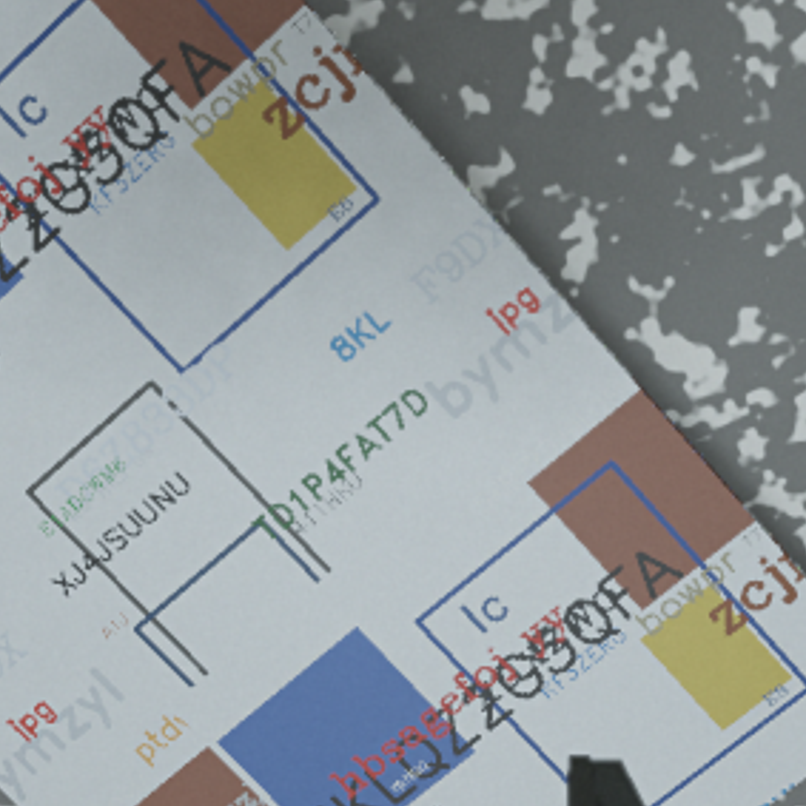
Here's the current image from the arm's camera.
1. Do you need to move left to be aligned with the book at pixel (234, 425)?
Yes
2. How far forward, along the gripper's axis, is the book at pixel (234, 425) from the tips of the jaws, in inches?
3.2in
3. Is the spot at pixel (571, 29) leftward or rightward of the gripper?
Right
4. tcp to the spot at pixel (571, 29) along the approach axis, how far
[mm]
92mm
